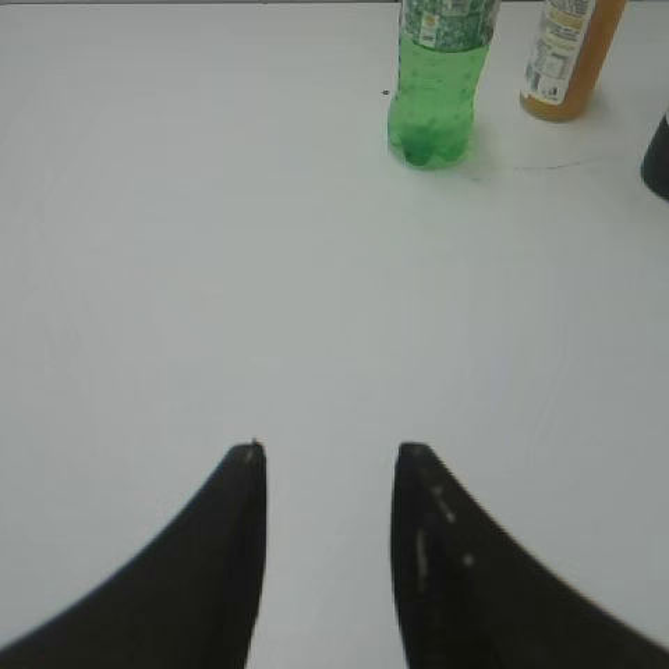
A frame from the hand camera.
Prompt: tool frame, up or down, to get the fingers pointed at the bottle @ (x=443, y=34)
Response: In gripper coordinates, the vertical direction toward the bottle @ (x=443, y=34) is up.

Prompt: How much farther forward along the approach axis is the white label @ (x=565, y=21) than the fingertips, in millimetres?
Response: That'd be 378 millimetres.

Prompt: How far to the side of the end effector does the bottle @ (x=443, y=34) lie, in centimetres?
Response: Maybe 7 centimetres to the right.

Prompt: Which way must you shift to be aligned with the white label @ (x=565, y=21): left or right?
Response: That's right.

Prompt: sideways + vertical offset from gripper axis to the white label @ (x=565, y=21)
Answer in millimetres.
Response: Move the gripper 154 millimetres to the right and 94 millimetres up.

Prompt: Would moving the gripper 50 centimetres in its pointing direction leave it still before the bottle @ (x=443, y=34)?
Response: No.

